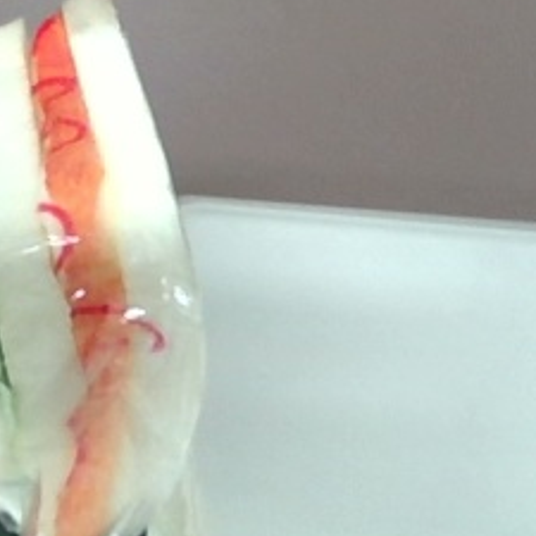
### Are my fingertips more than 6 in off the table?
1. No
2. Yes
2.

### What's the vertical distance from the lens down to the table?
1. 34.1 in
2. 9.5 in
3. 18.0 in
3.

